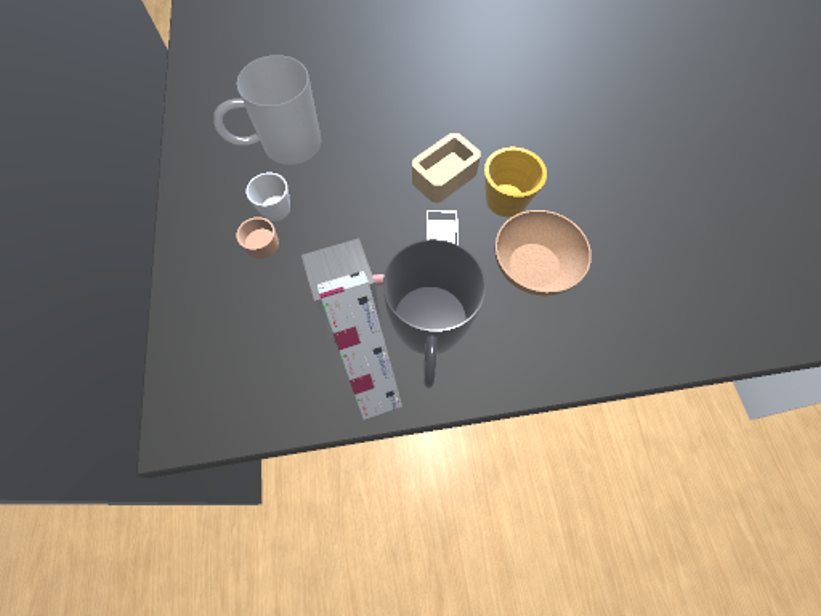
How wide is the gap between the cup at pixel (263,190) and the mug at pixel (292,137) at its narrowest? approx. 45 mm
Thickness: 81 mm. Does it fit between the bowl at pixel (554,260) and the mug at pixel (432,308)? no
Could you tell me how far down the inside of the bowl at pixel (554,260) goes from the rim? approx. 35 mm
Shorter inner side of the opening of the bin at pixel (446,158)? approx. 36 mm
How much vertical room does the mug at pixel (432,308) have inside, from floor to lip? approx. 88 mm
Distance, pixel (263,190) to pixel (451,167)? approx. 236 mm
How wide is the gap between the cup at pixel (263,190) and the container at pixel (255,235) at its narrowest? approx. 9 mm
